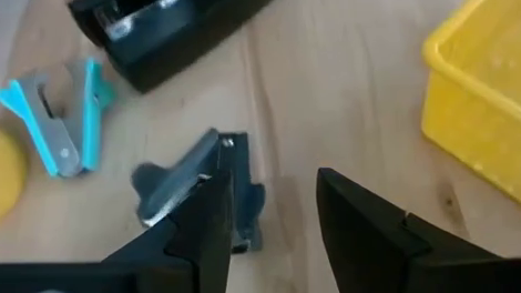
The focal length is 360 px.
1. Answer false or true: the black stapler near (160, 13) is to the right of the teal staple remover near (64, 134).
true
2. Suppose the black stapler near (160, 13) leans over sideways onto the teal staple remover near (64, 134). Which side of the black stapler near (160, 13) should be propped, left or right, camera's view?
left
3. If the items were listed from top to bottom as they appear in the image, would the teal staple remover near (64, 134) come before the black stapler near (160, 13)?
no
